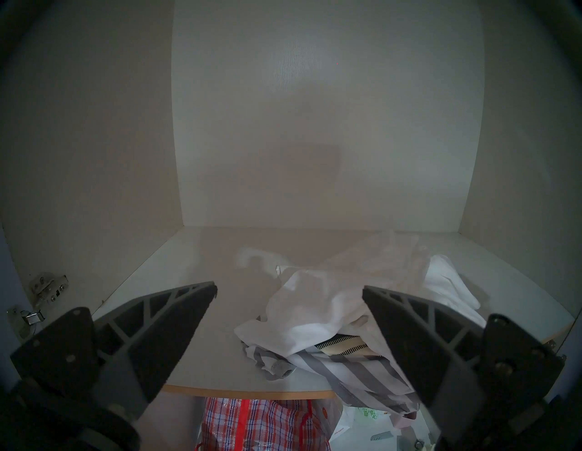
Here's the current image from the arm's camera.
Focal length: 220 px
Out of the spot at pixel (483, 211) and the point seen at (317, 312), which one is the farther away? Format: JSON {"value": "spot at pixel (483, 211)"}
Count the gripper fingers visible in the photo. There are two gripper fingers visible.
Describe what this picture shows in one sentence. A two-fingered gripper reaches into a pale cupboard where a loose pile of white and striped fabric lies on a shelf, with a plaid item partly visible below.
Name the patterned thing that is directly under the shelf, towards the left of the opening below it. A red and blue plaid bag or fabric item
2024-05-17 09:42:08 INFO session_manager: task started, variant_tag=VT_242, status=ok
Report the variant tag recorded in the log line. The variant tag is VT_242.
